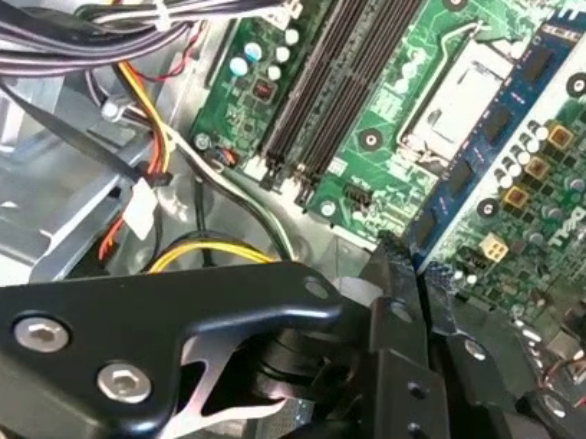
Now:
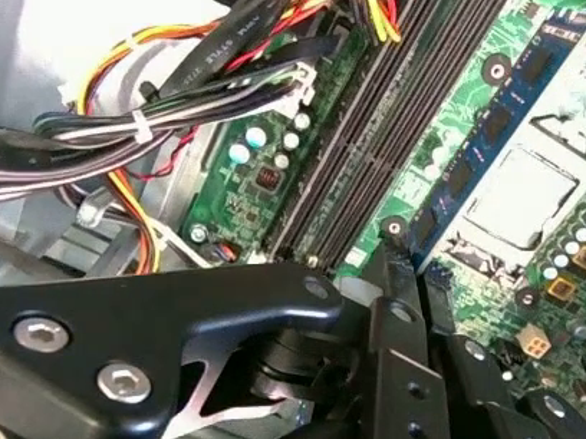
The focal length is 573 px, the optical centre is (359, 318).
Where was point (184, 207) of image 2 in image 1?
[190, 119]
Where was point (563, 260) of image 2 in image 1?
[517, 169]
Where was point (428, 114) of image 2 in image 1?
[397, 34]
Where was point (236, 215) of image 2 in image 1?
[235, 126]
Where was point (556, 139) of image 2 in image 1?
[507, 59]
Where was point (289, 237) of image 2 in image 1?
[280, 144]
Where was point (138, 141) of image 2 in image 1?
[159, 30]
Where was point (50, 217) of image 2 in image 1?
[78, 114]
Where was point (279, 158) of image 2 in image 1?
[272, 70]
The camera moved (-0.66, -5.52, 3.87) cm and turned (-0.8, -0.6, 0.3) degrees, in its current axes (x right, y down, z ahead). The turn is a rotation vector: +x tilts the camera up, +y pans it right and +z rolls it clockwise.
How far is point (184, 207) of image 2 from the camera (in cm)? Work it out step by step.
Match in image 1: (190, 119)
Lens distortion: small
Corrected for the turn = (190, 119) rotated by (0.8, 0.6, -0.3) degrees = (195, 111)
Shift in y = 111 - 207 = -96 px
Pixels from centre = 111 - 318 = -207 px
Depth = (focal length * move down - pixels from centre * move ahead) / shift = (573 * (-5.52) - (-207) * 3.87) / (-96) = (-3162.96 - (-801.09)) / (-96) = -2361.87 / (-96) = 24.6 cm
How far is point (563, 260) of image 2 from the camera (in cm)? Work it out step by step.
Match in image 1: (517, 169)
Lens distortion: small
Corrected for the turn = (517, 169) rotated by (0.8, 0.6, -0.3) degrees = (523, 159)
Shift in y = 159 - 260 = -101 px
Pixels from centre = 159 - 318 = -159 px
Depth = (focal length * move down - pixels from centre * move ahead) / shift = (573 * (-5.52) - (-159) * 3.87) / (-101) = (-3162.96 - (-615.33)) / (-101) = -2547.63 / (-101) = 25.2 cm
